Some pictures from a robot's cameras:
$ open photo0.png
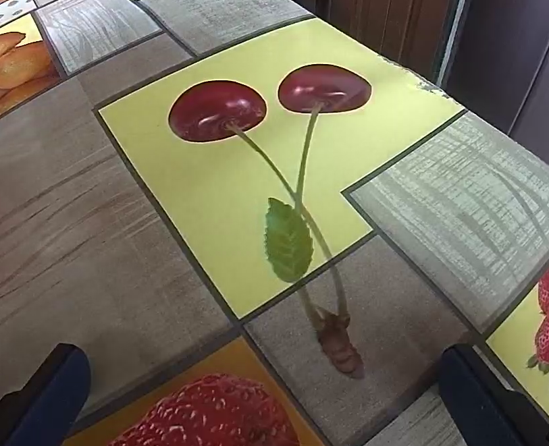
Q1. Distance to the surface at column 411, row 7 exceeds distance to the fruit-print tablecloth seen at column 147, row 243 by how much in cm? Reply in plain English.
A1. 15.9 centimetres.

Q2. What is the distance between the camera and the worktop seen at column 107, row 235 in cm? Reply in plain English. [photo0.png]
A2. I'd say 13.0 centimetres.

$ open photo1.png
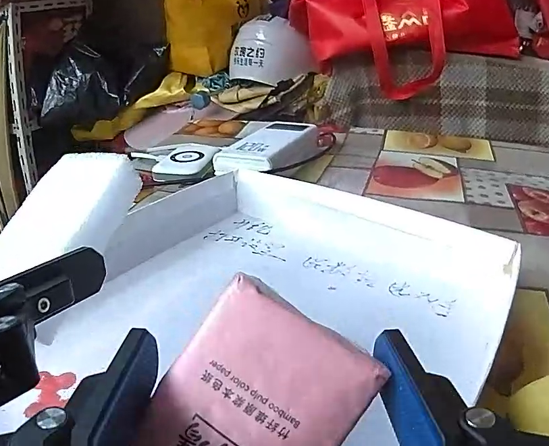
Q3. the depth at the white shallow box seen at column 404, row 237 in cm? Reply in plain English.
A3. About 27.5 centimetres.

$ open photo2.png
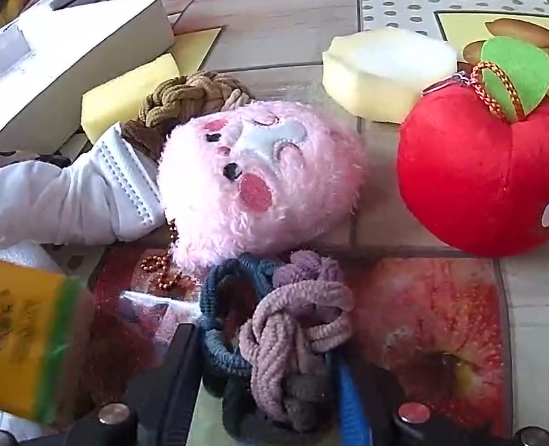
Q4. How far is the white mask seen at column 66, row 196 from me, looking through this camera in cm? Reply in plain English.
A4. It's 15.2 centimetres away.

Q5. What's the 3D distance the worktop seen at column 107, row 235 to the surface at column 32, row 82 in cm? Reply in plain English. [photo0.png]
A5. I get 11.8 centimetres.

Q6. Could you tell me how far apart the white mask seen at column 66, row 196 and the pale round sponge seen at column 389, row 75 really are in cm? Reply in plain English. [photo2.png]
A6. About 14.5 centimetres.

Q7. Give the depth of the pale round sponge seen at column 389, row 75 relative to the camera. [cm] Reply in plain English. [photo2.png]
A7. I'd say 17.1 centimetres.

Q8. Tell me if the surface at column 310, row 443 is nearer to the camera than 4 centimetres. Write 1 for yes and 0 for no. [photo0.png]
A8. 0

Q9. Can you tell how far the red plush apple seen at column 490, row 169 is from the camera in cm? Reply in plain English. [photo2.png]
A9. About 10.8 centimetres.

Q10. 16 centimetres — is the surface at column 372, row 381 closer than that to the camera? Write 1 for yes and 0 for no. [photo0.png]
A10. 1

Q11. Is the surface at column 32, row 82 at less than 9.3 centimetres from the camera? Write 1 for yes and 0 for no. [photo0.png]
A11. 0

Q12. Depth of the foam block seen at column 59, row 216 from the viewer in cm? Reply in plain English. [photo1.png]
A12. It's about 15.8 centimetres away.

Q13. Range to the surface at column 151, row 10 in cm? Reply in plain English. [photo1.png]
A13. It's 107.0 centimetres away.

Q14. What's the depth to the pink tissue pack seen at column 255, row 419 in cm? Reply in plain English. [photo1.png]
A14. Estimated at 9.1 centimetres.

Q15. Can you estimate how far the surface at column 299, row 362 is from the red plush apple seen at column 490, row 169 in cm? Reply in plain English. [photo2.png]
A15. I get 7.6 centimetres.

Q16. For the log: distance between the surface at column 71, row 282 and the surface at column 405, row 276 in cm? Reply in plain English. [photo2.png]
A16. Around 11.1 centimetres.

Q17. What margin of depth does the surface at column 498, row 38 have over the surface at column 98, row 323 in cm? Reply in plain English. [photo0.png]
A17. 22.8 centimetres more distance.

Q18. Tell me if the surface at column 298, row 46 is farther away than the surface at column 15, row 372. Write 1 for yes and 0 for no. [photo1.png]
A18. 1

